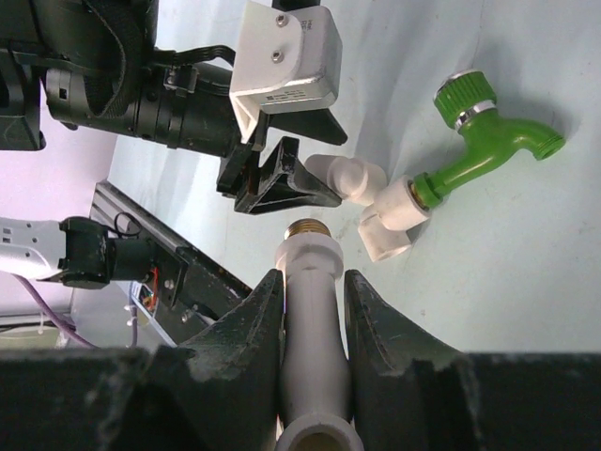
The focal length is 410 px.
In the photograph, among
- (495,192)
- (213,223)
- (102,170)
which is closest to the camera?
(495,192)

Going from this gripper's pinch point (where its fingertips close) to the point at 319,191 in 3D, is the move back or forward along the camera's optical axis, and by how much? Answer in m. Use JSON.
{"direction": "forward", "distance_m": 0.147}

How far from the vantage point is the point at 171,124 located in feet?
0.814

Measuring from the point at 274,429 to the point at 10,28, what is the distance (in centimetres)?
21.5

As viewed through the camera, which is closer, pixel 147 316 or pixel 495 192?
pixel 495 192

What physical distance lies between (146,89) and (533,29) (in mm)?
260

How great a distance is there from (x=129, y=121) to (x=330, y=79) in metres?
0.130

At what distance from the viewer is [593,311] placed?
0.765 ft

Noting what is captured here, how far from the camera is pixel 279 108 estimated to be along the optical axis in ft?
0.692

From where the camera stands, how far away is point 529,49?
0.273 metres

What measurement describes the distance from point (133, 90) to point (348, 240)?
21.6cm

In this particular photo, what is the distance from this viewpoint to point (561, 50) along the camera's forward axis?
25.8 centimetres

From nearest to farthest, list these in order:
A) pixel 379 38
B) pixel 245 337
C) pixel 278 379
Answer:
1. pixel 245 337
2. pixel 278 379
3. pixel 379 38

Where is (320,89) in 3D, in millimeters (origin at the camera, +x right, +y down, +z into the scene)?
(10, -63, 187)

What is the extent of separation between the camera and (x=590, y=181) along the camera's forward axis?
0.240 metres

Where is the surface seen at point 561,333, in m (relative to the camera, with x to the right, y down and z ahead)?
(0.163, 0.067, 0.244)

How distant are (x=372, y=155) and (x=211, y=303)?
0.282 meters

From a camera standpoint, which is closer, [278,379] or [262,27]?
[278,379]

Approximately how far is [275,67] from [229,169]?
0.334ft

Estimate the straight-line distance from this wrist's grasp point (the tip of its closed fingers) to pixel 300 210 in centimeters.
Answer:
27.0

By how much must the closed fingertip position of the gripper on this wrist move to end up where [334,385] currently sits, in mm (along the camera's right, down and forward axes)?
(3, 22, -49)

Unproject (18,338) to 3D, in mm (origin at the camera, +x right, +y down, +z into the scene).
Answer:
(-566, 227, 827)

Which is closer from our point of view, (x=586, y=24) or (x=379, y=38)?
(x=586, y=24)

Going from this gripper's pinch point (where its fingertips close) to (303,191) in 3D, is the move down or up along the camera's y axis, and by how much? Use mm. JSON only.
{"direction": "up", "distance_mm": 41}

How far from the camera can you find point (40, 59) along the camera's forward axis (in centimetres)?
20.5

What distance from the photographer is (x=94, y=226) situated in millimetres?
546

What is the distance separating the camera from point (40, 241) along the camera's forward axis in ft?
1.567
